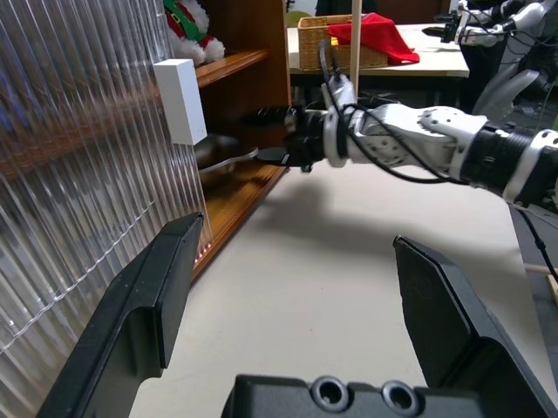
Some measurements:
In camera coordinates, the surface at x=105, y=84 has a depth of 0.195 meters.
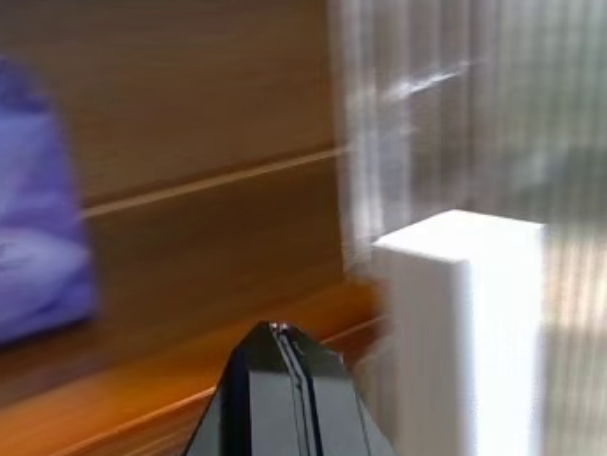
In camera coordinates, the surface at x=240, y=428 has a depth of 0.077 meters.
